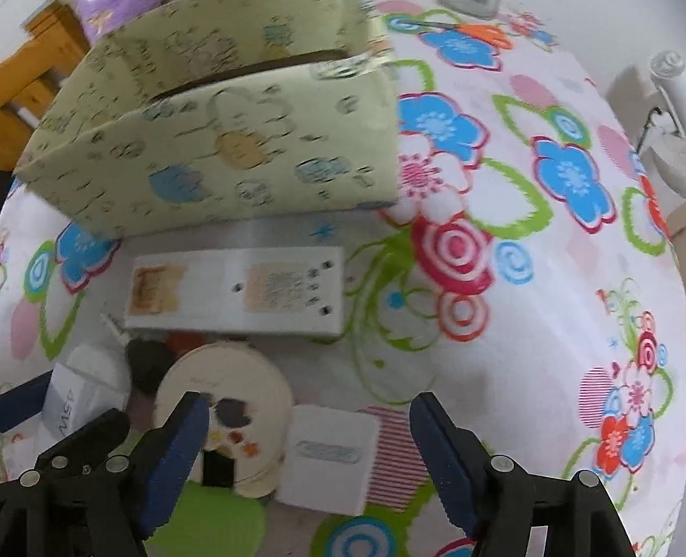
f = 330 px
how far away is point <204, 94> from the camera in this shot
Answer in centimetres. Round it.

roughly 10 centimetres

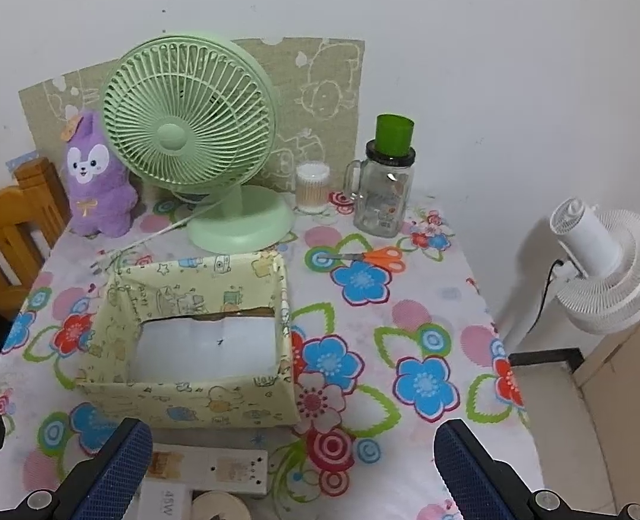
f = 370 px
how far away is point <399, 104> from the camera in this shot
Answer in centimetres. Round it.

roughly 58 centimetres

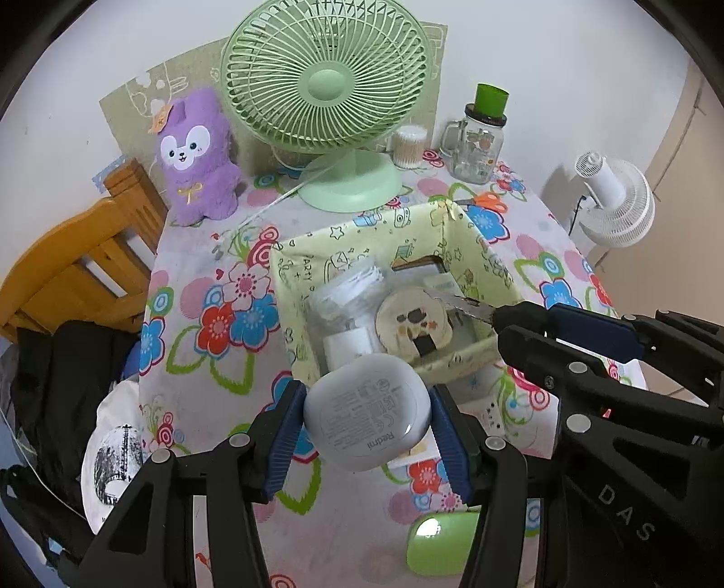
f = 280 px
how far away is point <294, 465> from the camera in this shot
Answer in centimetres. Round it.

roughly 24 centimetres

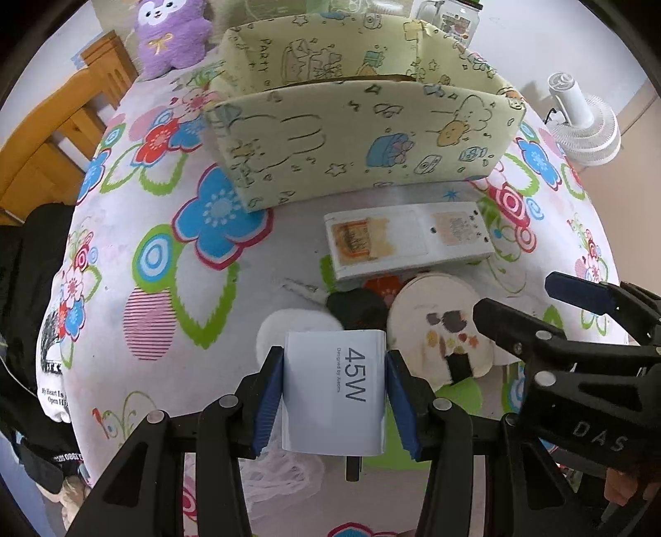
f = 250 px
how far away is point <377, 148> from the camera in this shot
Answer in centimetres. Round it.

roughly 13 centimetres

